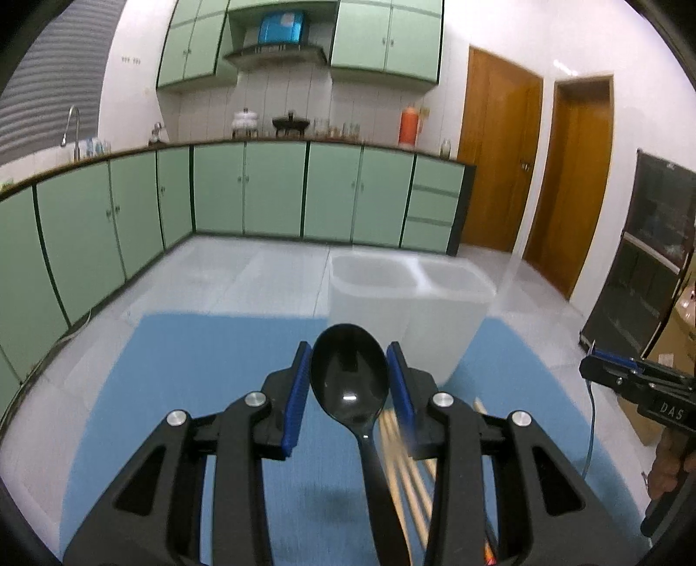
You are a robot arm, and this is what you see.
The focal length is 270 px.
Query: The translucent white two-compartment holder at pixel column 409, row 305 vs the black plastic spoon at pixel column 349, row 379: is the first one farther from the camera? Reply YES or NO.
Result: YES.
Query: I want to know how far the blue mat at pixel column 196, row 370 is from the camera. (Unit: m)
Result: 0.250
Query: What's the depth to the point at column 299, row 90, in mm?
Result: 1842
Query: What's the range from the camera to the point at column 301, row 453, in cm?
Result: 19.4
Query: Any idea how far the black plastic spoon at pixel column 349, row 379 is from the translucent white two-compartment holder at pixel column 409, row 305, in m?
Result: 0.113
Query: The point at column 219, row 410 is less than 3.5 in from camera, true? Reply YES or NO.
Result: NO.
